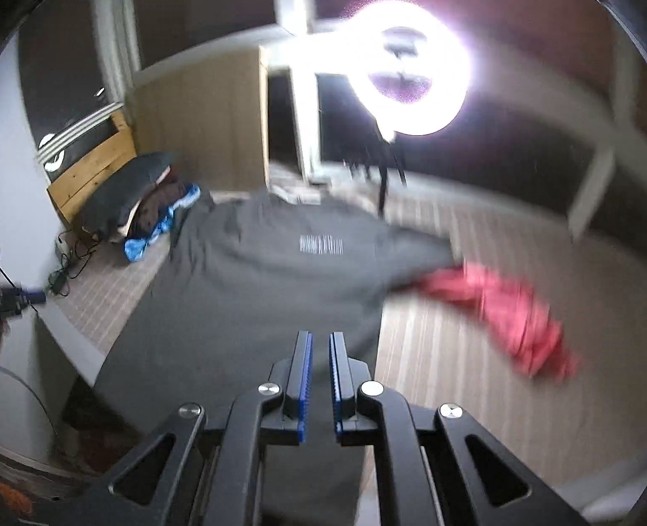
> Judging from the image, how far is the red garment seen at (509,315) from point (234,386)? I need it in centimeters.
approximately 49.5 centimetres
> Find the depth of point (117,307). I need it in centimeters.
approximately 45.8 centimetres
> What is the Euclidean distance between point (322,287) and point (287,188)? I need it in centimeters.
approximately 37.8 centimetres
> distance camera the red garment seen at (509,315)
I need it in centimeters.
approximately 38.4 centimetres
